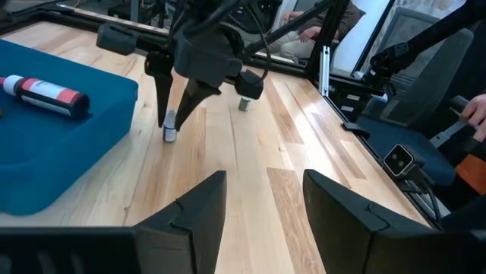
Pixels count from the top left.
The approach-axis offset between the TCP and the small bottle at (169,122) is 23 centimetres.
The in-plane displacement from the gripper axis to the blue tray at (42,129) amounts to 26 centimetres left and 4 centimetres down.
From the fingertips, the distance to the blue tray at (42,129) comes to 32 centimetres.
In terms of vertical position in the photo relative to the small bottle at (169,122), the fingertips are further down.
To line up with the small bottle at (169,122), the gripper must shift left.
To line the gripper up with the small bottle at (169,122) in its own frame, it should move 11 centimetres left and 4 centimetres down.
